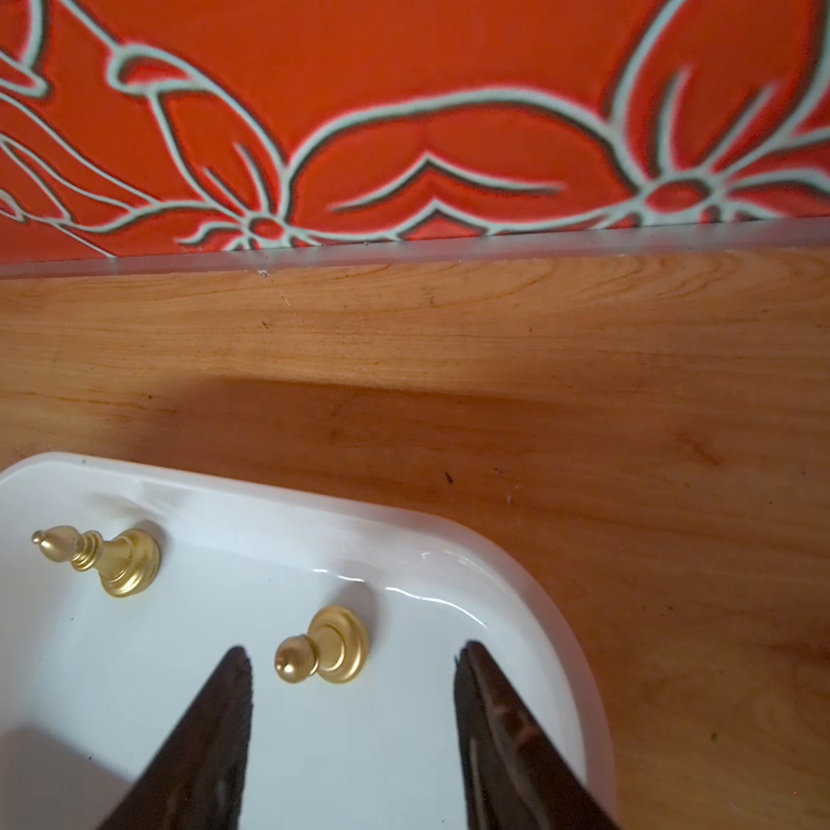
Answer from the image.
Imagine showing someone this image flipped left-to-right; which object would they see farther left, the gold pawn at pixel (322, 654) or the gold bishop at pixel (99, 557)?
the gold pawn
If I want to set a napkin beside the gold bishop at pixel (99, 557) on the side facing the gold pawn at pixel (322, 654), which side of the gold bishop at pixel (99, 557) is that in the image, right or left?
right
